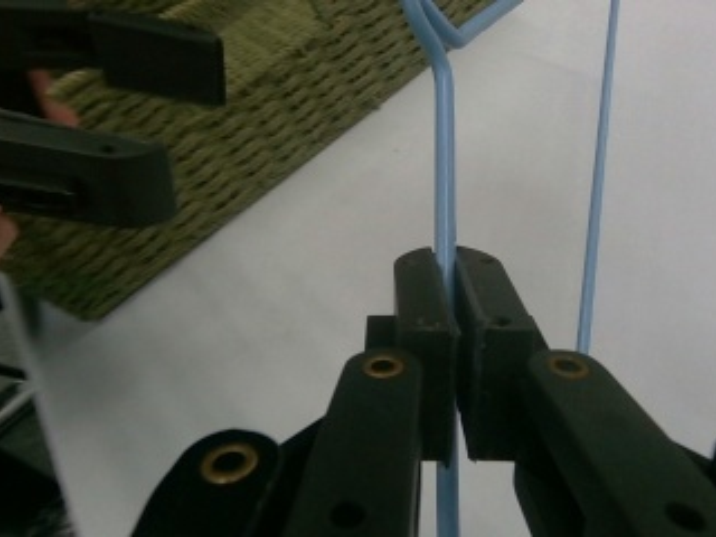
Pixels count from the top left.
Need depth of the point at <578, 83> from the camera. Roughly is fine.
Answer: 0.30m
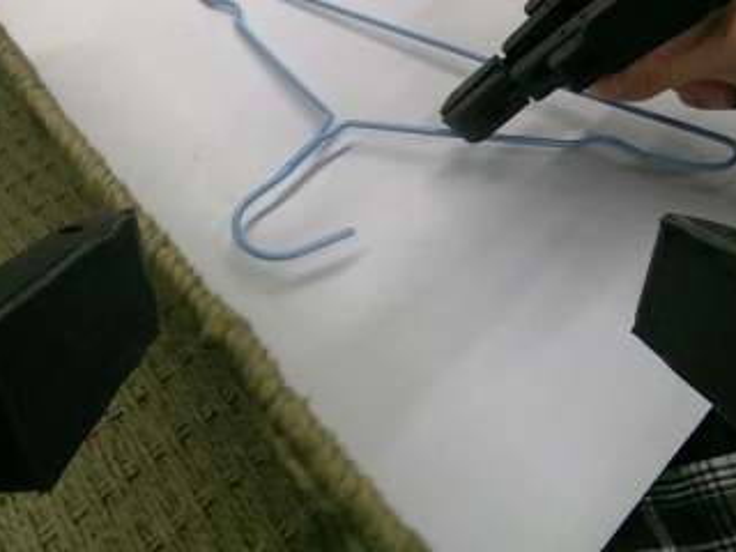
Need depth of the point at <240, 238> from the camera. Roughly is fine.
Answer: 0.25m
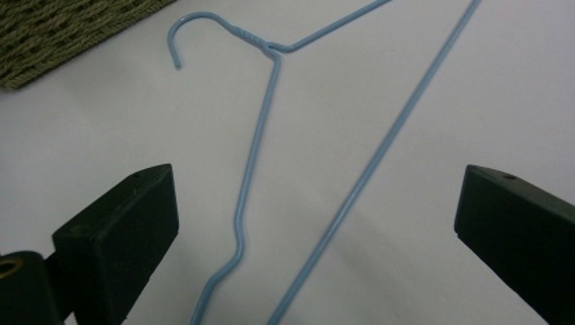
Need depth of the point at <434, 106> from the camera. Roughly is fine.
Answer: 0.20m
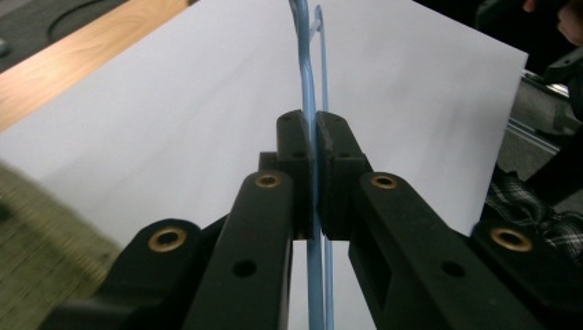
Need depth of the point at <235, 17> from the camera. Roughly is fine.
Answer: 0.46m
